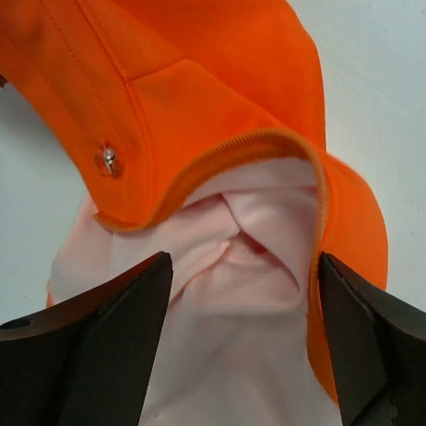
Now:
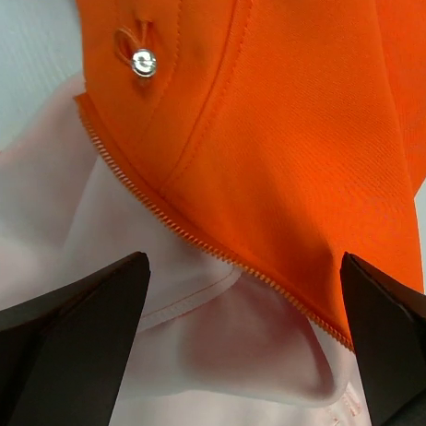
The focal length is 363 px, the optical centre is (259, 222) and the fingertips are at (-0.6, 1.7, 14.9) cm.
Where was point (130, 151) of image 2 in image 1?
[123, 216]
